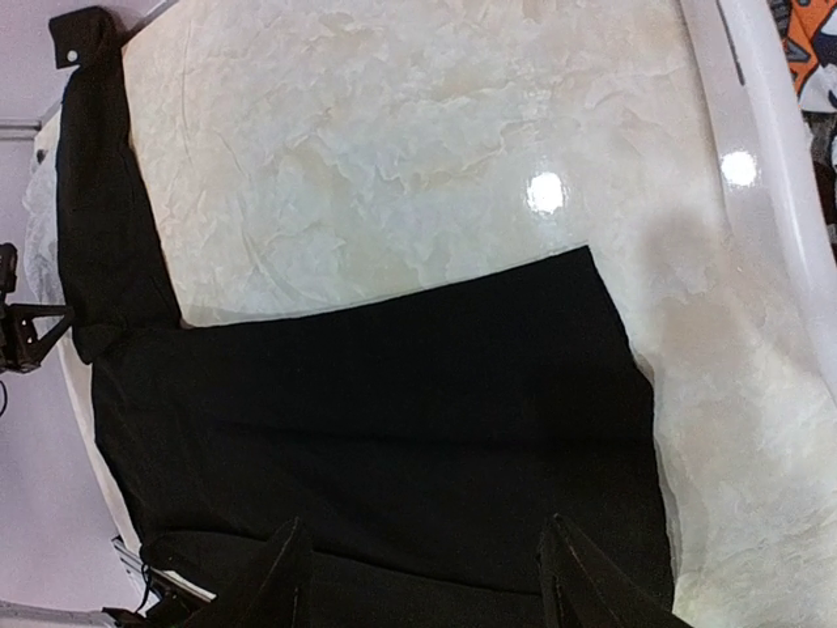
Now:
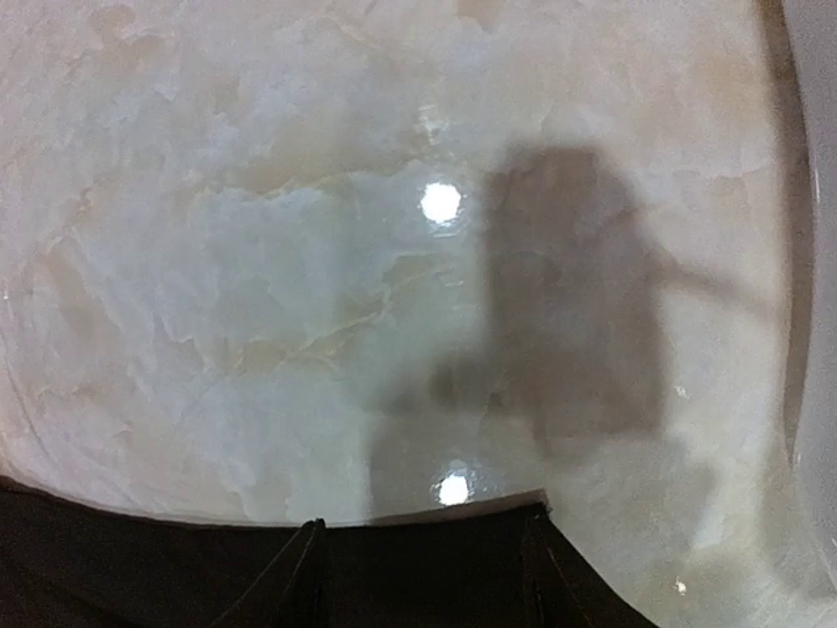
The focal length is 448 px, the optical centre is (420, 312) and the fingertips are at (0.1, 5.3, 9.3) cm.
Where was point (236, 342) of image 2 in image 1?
[424, 174]
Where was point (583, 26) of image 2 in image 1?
[581, 16]
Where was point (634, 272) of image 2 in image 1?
[616, 122]
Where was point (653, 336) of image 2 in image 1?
[631, 151]
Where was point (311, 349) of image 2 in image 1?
[465, 171]
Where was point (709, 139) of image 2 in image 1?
[647, 58]
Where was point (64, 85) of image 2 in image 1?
[305, 55]
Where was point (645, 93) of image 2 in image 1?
[612, 42]
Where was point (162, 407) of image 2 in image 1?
[373, 221]
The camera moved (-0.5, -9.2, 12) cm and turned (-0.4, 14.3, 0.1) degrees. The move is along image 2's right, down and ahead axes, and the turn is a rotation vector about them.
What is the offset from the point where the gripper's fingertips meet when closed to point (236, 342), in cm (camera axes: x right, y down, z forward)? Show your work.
Match in image 1: (424, 174)
Lens distortion: small
With the camera's turn undone = (424, 174) rotated by (0.4, -14.3, -0.1) degrees = (310, 166)
Disparity in y = 166 - 342 = -176 px
Pixels from centre = 166 - 312 = -146 px
Depth = (focal length · move down - pixels from centre · move ahead) / disparity = (448 · (-9.2) - (-146) · 12) / (-176) = (-4121.6 - (-1752)) / (-176) = -2369.6 / (-176) = 13.5 cm
Right of the camera ≈ -5.9 cm
Down from the camera ≈ 0.9 cm
From the fingertips = (right, down, depth) - fingertips = (-5.9, 0.9, 13.5) - (0.1, 5.3, 9.3) = (-6.0, -4.4, 4.2) cm
Between the fingers? no
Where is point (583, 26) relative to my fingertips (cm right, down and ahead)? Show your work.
Match in image 1: (581, 16)
Lens distortion: too large to triangulate
Depth by eye ≈ 9.4 cm
Right of the camera ≈ 4.2 cm
Down from the camera ≈ -7.4 cm
From the fingertips = (right, down, depth) - fingertips = (4.2, -7.4, 9.4) - (0.1, 5.3, 9.3) = (4.1, -12.7, 0.1) cm
Between the fingers? no
